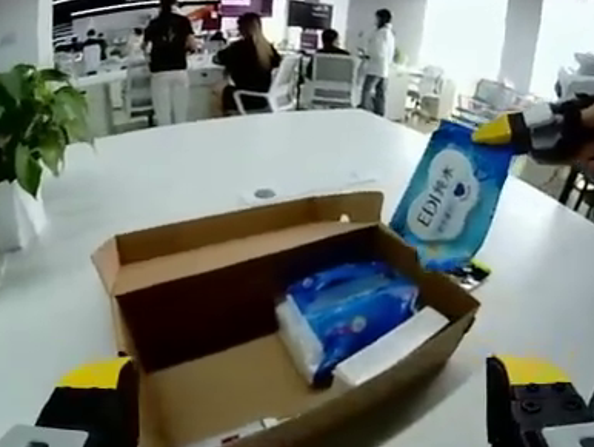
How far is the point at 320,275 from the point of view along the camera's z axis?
32.0 cm

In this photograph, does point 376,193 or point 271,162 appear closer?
point 376,193

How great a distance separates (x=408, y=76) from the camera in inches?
154.64

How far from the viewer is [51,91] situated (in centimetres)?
39.2

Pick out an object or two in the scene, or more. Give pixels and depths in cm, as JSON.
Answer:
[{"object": "blue wipes pack", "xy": [450, 194], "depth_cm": 33.3}, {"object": "blue packet", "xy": [347, 312], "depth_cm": 28.0}, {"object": "shoe box", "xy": [273, 330], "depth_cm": 33.2}]

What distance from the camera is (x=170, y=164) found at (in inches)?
28.04

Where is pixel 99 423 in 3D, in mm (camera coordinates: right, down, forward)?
(-54, 53, 62)

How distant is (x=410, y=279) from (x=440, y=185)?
11.4 cm

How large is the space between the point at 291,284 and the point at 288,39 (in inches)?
154.70

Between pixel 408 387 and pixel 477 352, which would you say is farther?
pixel 477 352

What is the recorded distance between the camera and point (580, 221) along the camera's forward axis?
1.861ft

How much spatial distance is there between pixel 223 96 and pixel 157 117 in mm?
637

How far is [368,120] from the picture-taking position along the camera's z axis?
1.14 metres

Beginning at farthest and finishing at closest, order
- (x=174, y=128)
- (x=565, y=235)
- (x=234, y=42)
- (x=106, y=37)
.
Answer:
(x=106, y=37) → (x=234, y=42) → (x=174, y=128) → (x=565, y=235)

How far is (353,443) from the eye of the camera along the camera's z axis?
226 millimetres

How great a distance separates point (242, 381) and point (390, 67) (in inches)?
160.06

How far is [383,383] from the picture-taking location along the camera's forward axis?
0.22m

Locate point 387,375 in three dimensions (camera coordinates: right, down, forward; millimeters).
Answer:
(63, 109, 208)
